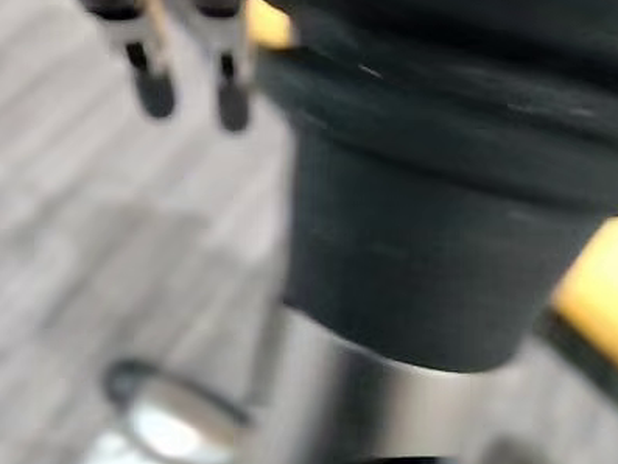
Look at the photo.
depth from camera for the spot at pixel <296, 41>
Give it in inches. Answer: Roughly 4.1 inches from the viewpoint.
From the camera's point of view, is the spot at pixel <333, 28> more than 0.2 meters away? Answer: nope
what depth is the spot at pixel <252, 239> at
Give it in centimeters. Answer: Maybe 62.8 centimeters.
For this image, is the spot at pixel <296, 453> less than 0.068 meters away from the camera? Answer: nope
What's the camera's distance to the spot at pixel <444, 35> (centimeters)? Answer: Roughly 8.6 centimeters from the viewpoint.
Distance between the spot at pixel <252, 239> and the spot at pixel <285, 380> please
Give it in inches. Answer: About 19.8 inches.
